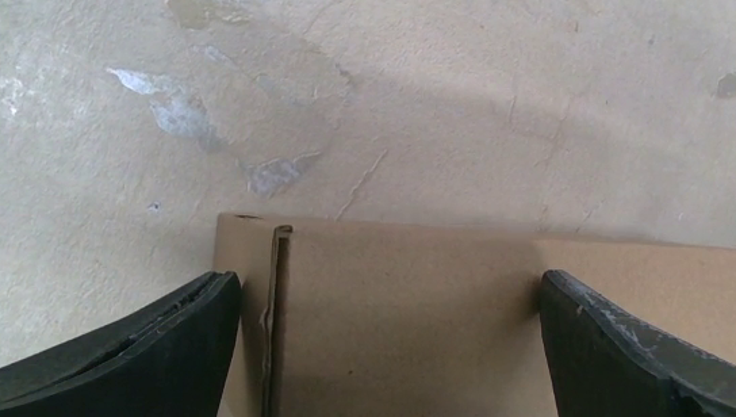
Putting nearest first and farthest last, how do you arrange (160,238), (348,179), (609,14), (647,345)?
(647,345), (160,238), (348,179), (609,14)

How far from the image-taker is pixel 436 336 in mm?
140

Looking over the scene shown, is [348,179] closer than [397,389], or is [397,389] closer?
[397,389]

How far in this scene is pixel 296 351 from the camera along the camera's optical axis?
0.426 ft

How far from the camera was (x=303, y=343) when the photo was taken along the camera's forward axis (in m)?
0.131

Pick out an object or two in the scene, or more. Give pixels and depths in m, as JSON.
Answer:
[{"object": "standing wall", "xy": [405, 331], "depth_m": 0.138}]

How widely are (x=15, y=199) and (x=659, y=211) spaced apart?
27.3cm

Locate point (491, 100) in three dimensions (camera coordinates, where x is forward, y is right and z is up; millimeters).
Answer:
(241, 53, 45)

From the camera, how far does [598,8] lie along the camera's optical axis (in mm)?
254

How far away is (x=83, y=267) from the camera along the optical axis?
7.75 inches

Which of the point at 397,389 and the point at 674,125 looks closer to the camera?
the point at 397,389

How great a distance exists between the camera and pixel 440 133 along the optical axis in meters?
0.235

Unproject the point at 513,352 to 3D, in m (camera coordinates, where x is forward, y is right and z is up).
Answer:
(0.147, 0.037, -0.037)

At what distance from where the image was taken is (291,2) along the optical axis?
0.683ft

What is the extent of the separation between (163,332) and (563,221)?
0.660ft

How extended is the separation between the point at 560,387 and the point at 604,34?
0.619 ft

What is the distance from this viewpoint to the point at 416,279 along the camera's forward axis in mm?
139

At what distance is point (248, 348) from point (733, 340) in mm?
149
